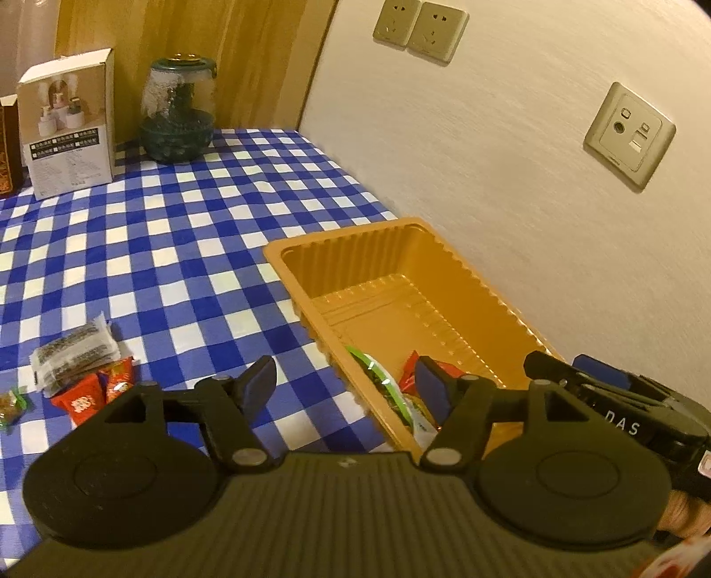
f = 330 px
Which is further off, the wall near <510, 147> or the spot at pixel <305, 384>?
It would be the wall near <510, 147>.

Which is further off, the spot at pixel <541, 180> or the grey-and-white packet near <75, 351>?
It would be the spot at pixel <541, 180>.

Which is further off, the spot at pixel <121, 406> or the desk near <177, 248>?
It would be the desk near <177, 248>.

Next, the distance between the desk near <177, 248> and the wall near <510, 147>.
Around 40.3cm, point to point.

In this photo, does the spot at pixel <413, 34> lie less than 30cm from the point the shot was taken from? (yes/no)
no

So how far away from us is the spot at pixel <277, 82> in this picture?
55.8cm from the camera.

